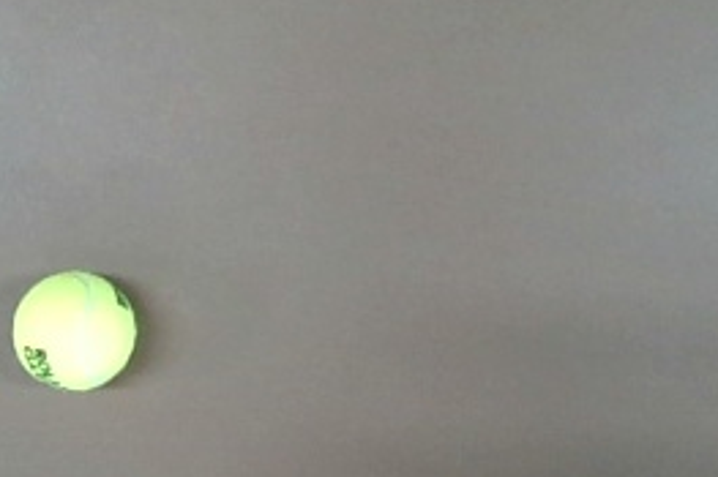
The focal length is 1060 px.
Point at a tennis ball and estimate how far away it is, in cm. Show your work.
Location: (75, 333)
Opposite edges: (15, 331), (135, 331)
Apparent size = 135 - 15 = 120 px
Real size ≈ 6.6 cm
Distance from the camera = focal length × real size / apparent size = 1060 × 6.6 / 120 = 58.3 cm
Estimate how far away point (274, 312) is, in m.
0.63
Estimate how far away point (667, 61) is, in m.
0.62
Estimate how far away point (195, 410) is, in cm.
63.8
